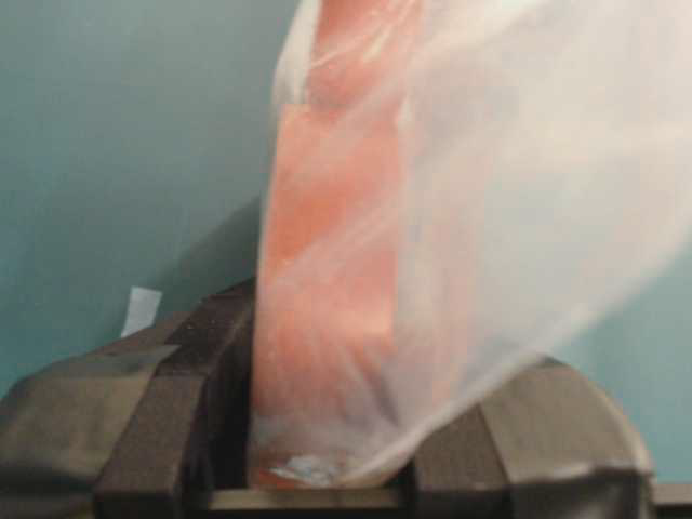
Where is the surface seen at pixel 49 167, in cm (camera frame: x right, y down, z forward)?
(-7.5, -2.3, 18.0)

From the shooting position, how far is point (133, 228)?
174 mm

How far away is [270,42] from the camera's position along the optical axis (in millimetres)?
210

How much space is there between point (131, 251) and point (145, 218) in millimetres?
10

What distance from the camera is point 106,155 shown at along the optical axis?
7.27 inches

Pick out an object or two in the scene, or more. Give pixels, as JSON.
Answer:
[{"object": "bag", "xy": [357, 314]}]

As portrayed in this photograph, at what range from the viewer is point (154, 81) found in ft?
0.655

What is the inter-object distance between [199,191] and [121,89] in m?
0.042

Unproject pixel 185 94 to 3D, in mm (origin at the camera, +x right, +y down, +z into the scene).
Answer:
(-43, -46, 199)

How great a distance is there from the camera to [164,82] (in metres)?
0.200

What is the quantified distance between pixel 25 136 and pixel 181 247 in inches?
2.12

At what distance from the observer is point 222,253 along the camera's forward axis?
0.173m

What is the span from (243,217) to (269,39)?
65mm

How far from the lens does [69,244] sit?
169 millimetres

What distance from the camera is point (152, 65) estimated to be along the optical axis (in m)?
0.203
